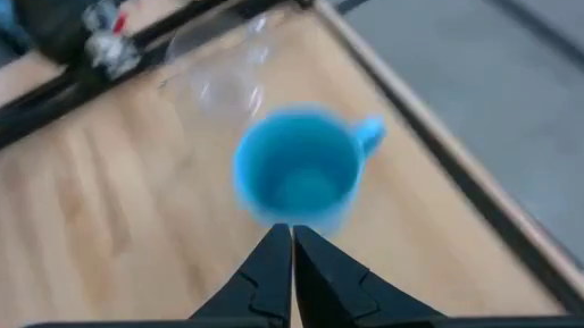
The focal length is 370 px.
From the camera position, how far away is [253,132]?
0.902 feet

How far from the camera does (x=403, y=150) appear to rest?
44.6 centimetres

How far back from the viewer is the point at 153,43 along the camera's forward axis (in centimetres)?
64.0

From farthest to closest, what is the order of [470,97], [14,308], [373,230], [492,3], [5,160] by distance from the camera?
[492,3] > [470,97] > [5,160] > [14,308] > [373,230]

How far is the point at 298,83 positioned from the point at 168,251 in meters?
0.281

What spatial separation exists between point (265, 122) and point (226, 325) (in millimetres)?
246

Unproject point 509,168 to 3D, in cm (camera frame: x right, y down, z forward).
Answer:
(69.3, 1.6, 122.9)

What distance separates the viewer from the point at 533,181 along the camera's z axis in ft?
3.952

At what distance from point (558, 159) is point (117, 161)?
1300 millimetres

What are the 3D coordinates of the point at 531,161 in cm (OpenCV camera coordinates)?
(76.1, -0.6, 123.2)

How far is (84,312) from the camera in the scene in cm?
46.4

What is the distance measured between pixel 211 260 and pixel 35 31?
0.403 metres

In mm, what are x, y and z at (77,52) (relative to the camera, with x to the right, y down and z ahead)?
(-339, -176, 565)

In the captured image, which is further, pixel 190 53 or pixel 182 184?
pixel 190 53

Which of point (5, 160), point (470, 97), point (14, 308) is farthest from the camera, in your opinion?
point (470, 97)

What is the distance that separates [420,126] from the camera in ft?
1.627

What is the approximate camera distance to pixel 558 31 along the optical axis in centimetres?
144.5

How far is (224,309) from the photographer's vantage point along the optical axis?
0.192 ft

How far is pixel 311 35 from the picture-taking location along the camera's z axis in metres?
0.445

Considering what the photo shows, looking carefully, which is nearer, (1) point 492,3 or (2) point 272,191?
(2) point 272,191

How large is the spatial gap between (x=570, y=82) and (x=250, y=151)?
148.2cm

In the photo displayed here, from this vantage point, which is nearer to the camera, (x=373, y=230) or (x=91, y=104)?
(x=373, y=230)

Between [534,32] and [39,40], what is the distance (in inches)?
63.31
